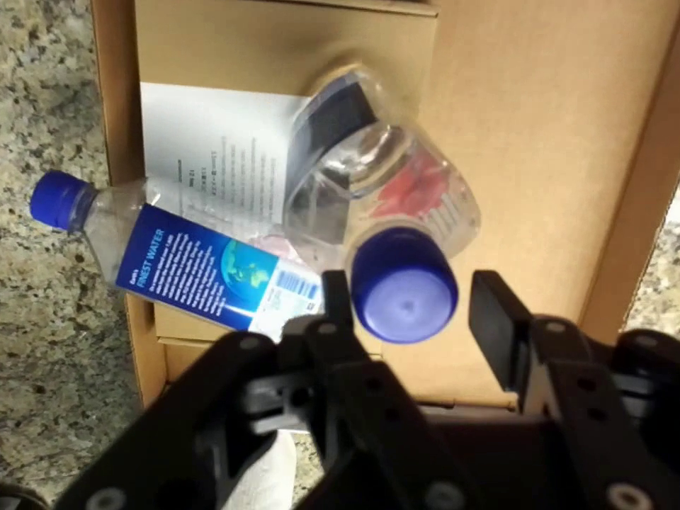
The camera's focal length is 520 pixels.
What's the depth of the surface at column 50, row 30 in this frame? 310mm
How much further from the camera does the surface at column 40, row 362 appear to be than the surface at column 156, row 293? 145mm
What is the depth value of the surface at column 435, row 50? 311mm
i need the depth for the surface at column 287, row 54 291mm
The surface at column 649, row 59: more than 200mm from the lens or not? yes
